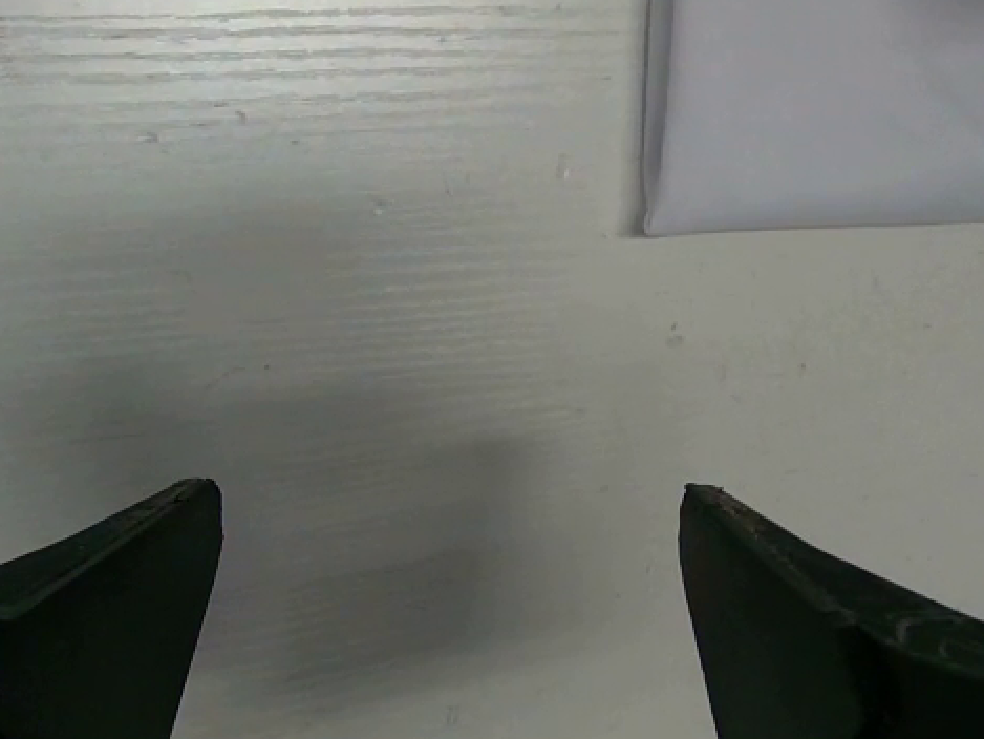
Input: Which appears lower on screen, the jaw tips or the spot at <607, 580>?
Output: the spot at <607, 580>
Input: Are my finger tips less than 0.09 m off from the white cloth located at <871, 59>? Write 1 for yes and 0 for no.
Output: 0
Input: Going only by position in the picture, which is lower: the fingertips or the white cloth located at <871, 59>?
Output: the fingertips
